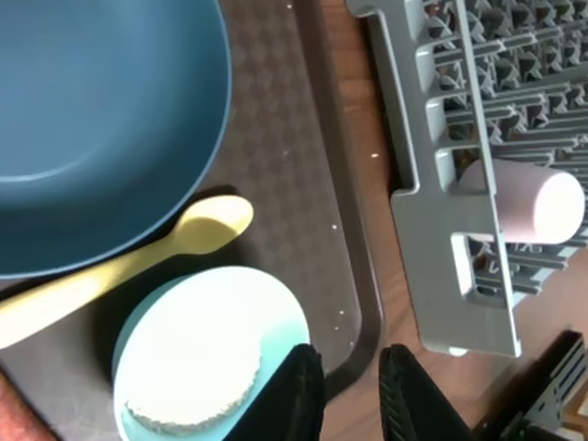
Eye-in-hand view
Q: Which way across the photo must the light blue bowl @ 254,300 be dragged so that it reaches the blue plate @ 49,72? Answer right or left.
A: left
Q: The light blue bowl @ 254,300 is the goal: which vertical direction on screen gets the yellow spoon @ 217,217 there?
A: down
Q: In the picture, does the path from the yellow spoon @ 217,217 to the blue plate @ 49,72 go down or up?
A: up
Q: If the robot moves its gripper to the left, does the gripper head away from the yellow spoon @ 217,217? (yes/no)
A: No.
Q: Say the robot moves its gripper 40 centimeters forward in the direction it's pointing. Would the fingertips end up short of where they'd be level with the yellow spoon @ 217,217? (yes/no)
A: No.
